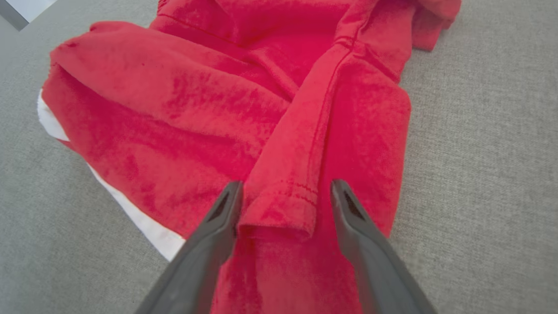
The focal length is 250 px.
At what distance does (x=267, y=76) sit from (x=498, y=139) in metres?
0.137

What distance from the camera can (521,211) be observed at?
10.3cm

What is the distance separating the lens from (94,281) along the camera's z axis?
0.150 metres

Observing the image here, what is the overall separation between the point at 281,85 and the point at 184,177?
80mm

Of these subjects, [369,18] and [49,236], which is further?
[49,236]

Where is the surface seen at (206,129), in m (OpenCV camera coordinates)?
(-0.041, -0.015, 0.143)

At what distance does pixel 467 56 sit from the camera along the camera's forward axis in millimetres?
154

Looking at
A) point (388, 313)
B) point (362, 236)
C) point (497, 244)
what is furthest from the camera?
point (497, 244)

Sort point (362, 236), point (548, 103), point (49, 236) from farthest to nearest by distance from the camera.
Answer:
point (49, 236), point (548, 103), point (362, 236)

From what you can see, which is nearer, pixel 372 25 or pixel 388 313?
pixel 388 313

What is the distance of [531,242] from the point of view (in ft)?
0.315

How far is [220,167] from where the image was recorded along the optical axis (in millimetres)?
145

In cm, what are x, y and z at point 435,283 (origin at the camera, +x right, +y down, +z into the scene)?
(7.0, 5.6, 9.9)

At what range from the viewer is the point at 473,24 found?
0.169 meters

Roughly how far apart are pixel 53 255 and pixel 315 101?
0.665 feet

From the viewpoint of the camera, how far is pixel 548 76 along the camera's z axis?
133 mm

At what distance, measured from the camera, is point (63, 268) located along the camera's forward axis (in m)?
0.160

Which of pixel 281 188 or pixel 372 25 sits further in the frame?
pixel 372 25

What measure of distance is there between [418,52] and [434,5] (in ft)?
0.099

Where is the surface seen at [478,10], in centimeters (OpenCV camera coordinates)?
(14.7, -10.9, 17.7)

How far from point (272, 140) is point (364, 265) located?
71 millimetres

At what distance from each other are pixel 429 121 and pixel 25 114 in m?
0.360

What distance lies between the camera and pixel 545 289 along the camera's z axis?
87 mm
